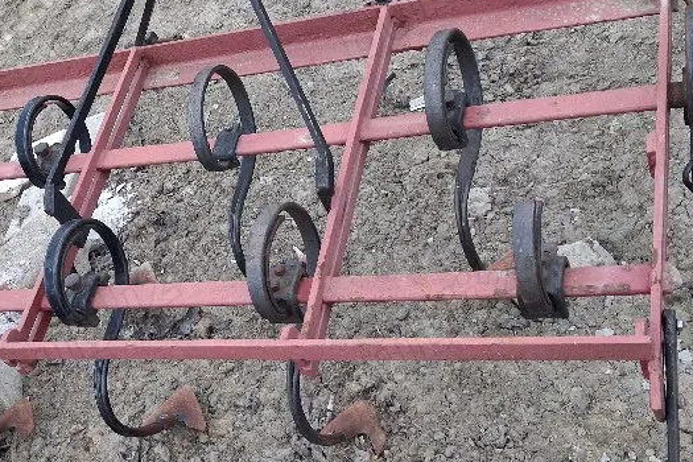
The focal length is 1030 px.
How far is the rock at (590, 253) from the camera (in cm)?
195.7
